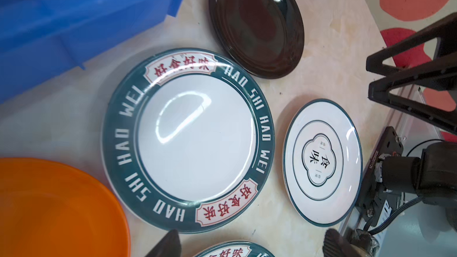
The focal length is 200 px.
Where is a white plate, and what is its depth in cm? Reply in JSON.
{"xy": [323, 160], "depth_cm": 31.9}
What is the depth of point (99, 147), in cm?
17.9
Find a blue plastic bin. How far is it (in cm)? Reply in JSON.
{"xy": [60, 6], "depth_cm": 9.8}
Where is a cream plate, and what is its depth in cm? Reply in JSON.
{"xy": [187, 142], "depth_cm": 21.8}
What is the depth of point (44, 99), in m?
0.162
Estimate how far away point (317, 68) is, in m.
0.342
